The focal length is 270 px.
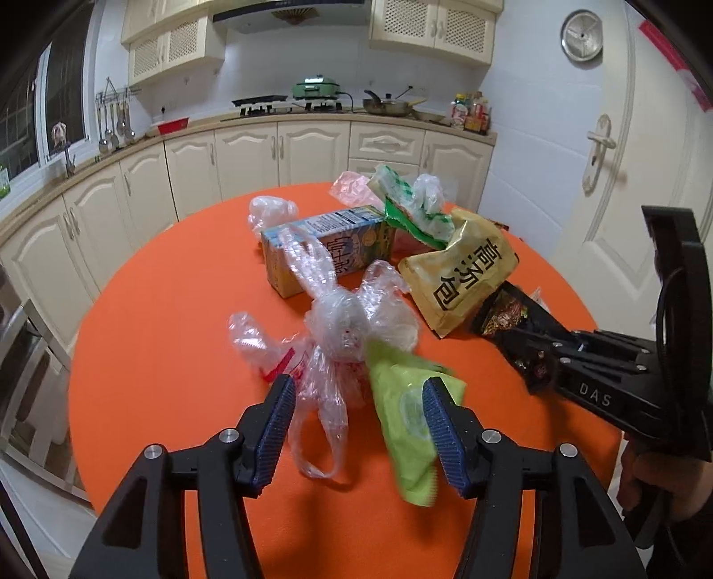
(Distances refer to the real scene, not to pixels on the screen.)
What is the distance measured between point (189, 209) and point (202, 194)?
0.557ft

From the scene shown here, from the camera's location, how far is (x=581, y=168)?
679mm

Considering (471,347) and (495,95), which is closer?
(471,347)

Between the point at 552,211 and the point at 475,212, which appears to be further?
the point at 475,212

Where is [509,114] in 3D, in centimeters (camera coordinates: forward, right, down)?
(108.8, 81.8, -105.3)

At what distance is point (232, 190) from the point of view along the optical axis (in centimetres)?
163.1

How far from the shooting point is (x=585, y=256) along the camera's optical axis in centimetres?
57.4

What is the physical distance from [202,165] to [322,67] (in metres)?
1.114

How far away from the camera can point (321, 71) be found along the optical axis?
1.515m

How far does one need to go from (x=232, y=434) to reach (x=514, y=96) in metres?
1.707

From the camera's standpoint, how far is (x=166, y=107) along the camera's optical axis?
156.2cm

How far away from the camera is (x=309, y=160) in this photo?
150.7 cm

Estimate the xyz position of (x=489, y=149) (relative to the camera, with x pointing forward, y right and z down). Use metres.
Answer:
(1.352, 0.783, -0.953)

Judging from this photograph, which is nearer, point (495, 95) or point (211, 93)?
point (495, 95)

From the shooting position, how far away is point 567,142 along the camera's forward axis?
721 mm

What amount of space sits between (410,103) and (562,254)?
1.366m

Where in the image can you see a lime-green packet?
[401,427]

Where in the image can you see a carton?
[361, 246]

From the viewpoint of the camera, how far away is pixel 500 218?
133.9 centimetres
